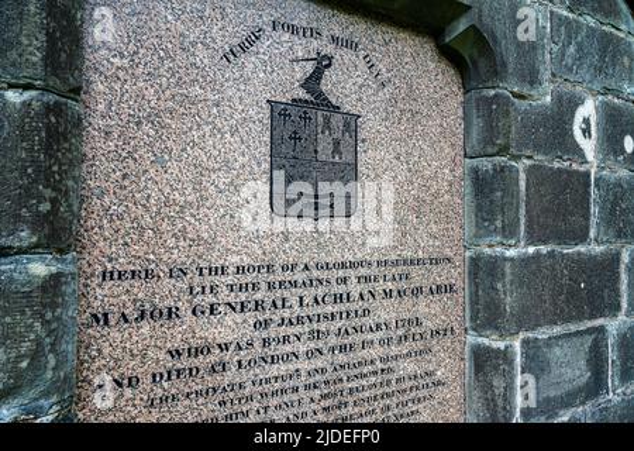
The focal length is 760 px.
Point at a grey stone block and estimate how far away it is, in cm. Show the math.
Pixel: (540, 288)
Opposite edges: (467, 295), (619, 281)
Size in the image = sqrt((619 - 467)^2 + (295 - 281)^2) = 153 px
Actual size: about 41.3 cm
Distance from the camera = focal length * actual size / size in the image = 760 * 41.3 / 153 = 205.2 cm
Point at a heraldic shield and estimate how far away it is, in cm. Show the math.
Pixel: (313, 161)
Opposite edges: (305, 104), (320, 217)
Size in the image = sqrt((320 - 305)^2 + (217 - 104)^2) = 114 px
Actual size: about 27.1 cm
Distance from the camera = focal length * actual size / size in the image = 760 * 27.1 / 114 = 180.7 cm
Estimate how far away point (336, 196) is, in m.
1.846
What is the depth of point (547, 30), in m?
2.119
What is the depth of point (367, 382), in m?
1.876
